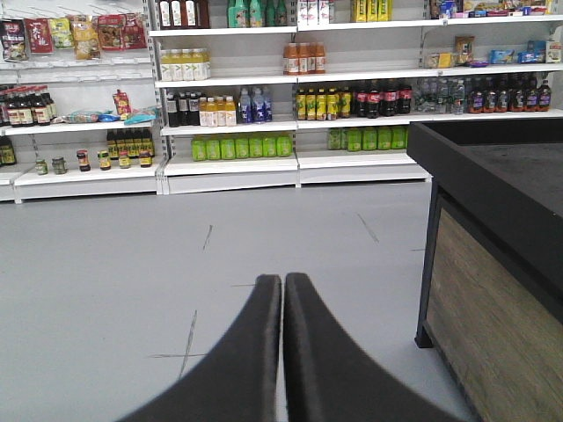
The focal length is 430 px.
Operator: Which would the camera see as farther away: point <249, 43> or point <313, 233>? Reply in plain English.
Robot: Of point <249, 43> and point <313, 233>, the one with the larger depth is point <249, 43>.
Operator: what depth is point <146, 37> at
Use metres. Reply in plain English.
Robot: Along the camera's viewing axis, point <146, 37> is 2.79 m out.
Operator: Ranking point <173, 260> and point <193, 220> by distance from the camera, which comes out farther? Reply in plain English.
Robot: Looking at point <173, 260> and point <193, 220>, the one further back is point <193, 220>.
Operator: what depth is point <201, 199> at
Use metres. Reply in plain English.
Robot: From where the picture was taken, point <201, 199> is about 2.70 m away.
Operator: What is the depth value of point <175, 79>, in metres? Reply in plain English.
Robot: Point <175, 79> appears at a camera distance of 2.63 m.
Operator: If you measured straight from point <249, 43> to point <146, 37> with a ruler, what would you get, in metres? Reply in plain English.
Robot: The segment joining point <249, 43> and point <146, 37> has a length of 0.65 m.
